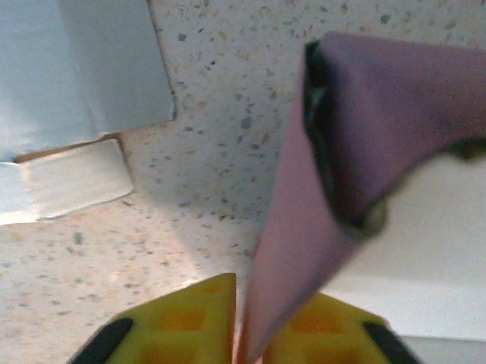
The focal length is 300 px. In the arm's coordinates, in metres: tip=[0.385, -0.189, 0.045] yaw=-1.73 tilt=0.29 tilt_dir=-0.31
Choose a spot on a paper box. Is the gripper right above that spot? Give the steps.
Paper box: pixel (83, 77)
Spot straight below the gripper: (244, 248)
Gap right in the picture ≈ -0.054 m
Gap up in the picture ≈ 0.066 m
Picture right, in the arm's axes = (cos(yaw), sin(yaw)) = (cos(-1.73), sin(-1.73)) = (-0.159, -0.987)
Picture up, in the arm's axes = (-sin(yaw), cos(yaw)) = (0.987, -0.159)
Move = gap right * picture right + gap up * picture up = -0.054 * (-0.159, -0.987) + 0.066 * (0.987, -0.159) = (0.074, 0.043) m
New position = tip + move = (0.385, -0.189) + (0.074, 0.043) = (0.459, -0.146) m
Distance to move = sqrt(0.074^2 + 0.043^2) = 0.086 m
Lined up (within 0.02 m)? 0.086 >= 0.02, so no
